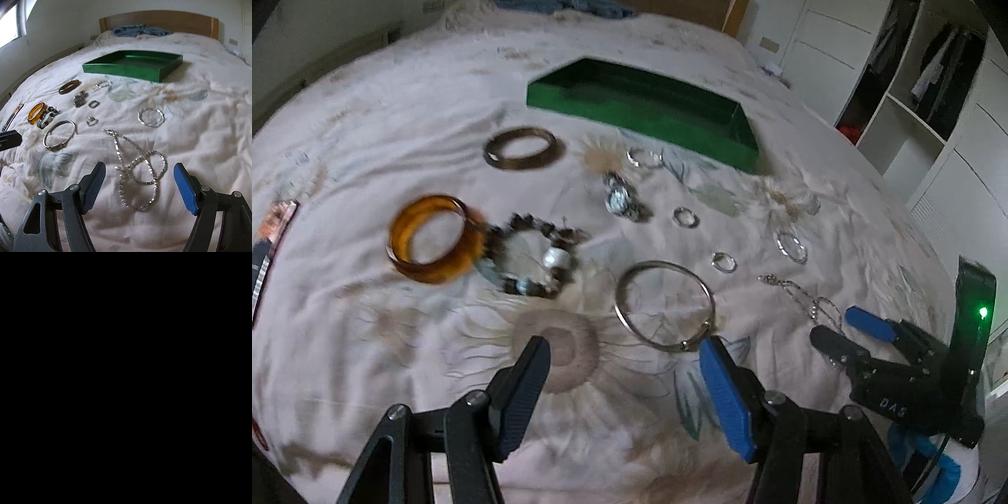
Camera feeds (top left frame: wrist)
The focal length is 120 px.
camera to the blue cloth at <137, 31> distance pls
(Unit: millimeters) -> It's 1176 millimeters away.
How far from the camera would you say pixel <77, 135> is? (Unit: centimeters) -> Maybe 17.9 centimeters.
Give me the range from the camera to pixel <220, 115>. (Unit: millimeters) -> 155 millimeters or so.
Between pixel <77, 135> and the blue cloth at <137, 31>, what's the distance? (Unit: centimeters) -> It comes to 159.8 centimeters.
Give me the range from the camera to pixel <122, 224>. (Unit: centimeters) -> Somewhere near 9.1 centimeters.
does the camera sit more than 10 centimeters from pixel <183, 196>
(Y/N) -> N
